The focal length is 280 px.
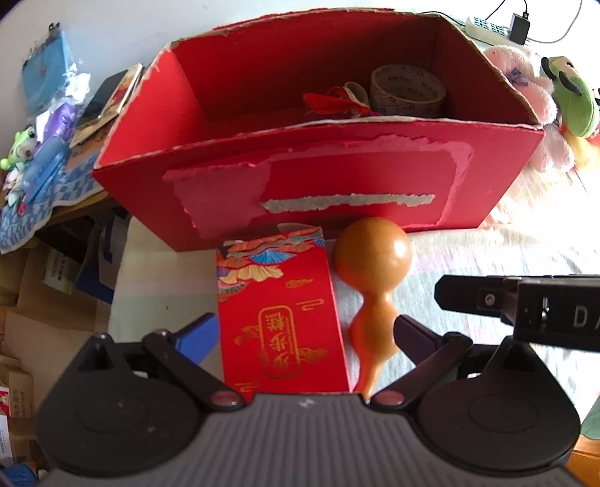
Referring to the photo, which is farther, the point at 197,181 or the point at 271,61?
the point at 271,61

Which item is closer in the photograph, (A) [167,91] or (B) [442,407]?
(B) [442,407]

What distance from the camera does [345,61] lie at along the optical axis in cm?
25.8

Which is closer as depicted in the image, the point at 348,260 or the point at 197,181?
the point at 197,181

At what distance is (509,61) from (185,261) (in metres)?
0.413

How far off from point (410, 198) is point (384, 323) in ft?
0.285

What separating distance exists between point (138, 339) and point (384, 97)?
0.333m

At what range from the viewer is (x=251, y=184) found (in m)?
0.163

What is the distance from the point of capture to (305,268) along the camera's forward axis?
0.187 metres

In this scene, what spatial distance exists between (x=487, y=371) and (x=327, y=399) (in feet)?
0.154

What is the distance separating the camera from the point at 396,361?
0.196 metres

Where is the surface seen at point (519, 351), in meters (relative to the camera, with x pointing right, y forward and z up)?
(0.071, 0.071, -0.035)

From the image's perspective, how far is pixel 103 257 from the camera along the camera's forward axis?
2.394ft

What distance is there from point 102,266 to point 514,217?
1013 mm

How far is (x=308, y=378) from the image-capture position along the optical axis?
15.9 cm

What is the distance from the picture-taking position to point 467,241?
225 millimetres

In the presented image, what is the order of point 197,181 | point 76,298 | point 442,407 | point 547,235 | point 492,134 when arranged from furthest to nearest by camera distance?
point 76,298 → point 547,235 → point 197,181 → point 492,134 → point 442,407

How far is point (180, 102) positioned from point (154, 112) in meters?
0.061

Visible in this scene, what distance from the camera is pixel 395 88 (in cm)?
28.6

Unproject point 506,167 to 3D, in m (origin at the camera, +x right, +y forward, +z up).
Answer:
(0.133, 0.149, 0.055)

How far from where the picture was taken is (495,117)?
16.5 cm

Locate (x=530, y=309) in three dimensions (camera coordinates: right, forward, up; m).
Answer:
(0.069, 0.066, -0.019)

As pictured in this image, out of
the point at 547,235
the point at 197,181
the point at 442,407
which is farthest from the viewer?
the point at 547,235
